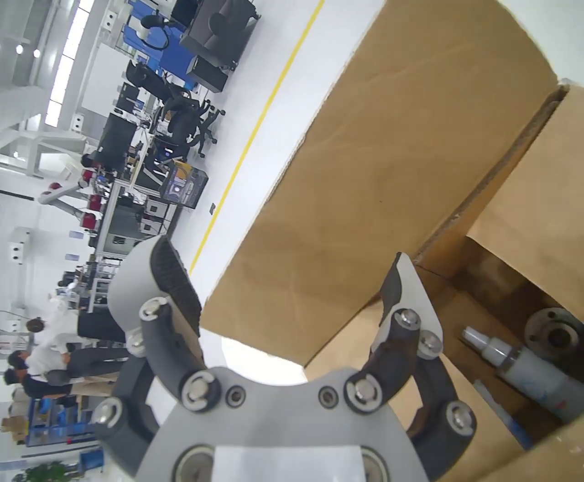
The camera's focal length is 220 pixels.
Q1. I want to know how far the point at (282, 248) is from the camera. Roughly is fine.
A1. 17 cm

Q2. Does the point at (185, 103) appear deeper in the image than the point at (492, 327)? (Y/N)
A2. Y

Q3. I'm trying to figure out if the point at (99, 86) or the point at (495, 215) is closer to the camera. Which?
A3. The point at (495, 215)

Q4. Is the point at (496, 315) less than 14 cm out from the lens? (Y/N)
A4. N

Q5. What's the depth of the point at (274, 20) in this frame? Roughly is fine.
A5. 235 cm

